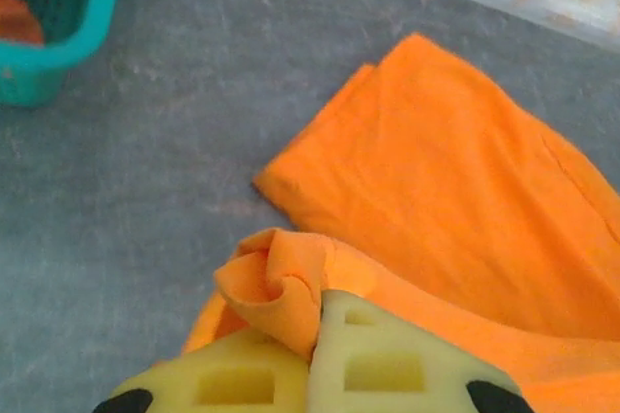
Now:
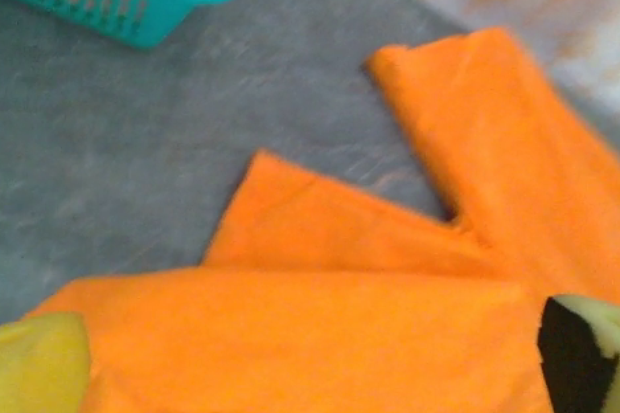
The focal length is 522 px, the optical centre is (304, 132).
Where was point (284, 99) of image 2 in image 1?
[209, 122]
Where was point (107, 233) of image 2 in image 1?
[22, 327]
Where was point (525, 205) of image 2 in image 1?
[495, 179]
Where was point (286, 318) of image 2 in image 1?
hidden
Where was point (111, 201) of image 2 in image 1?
[23, 290]
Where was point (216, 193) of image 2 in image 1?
[140, 251]
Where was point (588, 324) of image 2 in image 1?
on the gripper
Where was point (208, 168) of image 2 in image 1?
[128, 224]
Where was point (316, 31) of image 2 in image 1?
[240, 30]
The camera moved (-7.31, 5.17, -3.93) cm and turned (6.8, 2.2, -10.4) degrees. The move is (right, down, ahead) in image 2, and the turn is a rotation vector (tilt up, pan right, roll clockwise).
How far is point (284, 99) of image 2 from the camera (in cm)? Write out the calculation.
In image 1: (209, 122)
Lens distortion: small
Without the rotation = (209, 122) rotated by (-6.8, -2.2, 10.4) degrees = (186, 165)
Disparity in x = 186 − 284 = -98 px
Pixels from centre = 186 − 304 = -118 px
Depth = (focal length × move right − pixels from centre × move ahead) / disparity = (522 × (-7.31) − (-118) × (-3.93)) / (-98) = (-3815.82 − 463.74) / (-98) = -4279.56 / (-98) = 43.7 cm
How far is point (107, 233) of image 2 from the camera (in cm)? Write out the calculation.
In image 1: (22, 327)
Lens distortion: small
Without the rotation = (22, 327) rotated by (-6.8, -2.2, 10.4) degrees = (-58, 345)
Disparity in x = -58 − 107 = -165 px
Pixels from centre = -58 − 304 = -362 px
Depth = (focal length × move right − pixels from centre × move ahead) / disparity = (522 × (-7.31) − (-362) × (-3.93)) / (-165) = (-3815.82 − 1422.66) / (-165) = -5238.48 / (-165) = 31.7 cm
